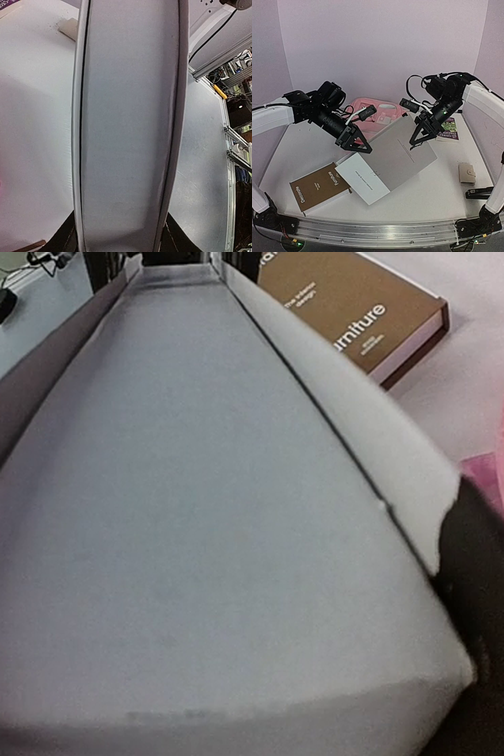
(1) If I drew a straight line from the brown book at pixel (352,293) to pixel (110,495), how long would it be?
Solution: 39 centimetres
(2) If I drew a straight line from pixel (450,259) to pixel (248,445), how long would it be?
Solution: 46 centimetres
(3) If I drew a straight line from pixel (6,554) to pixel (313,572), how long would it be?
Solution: 4 centimetres
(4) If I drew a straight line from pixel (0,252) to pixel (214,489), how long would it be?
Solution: 157 centimetres
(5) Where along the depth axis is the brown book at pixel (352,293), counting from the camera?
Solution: 39 centimetres
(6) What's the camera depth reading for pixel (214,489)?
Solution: 7 centimetres
